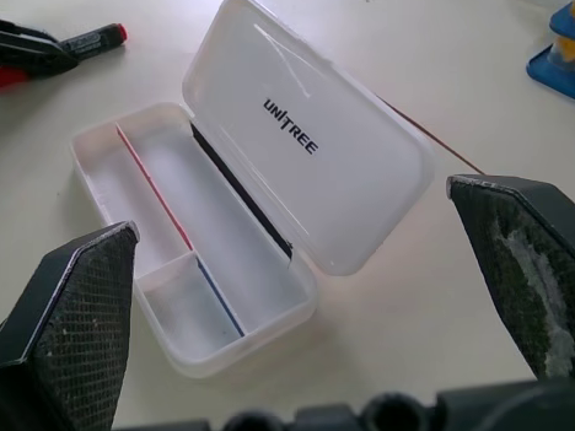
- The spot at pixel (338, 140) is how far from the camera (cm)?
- Close to 26.0cm.
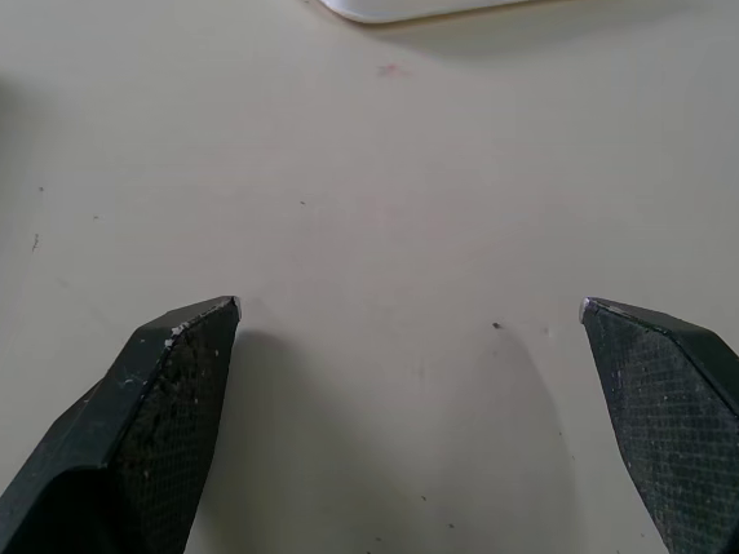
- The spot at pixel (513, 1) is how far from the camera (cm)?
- Close to 21.4cm.
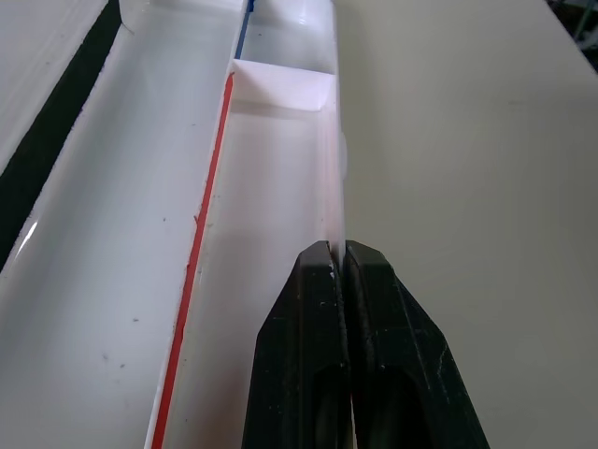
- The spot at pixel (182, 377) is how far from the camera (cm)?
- Close to 8.1cm.
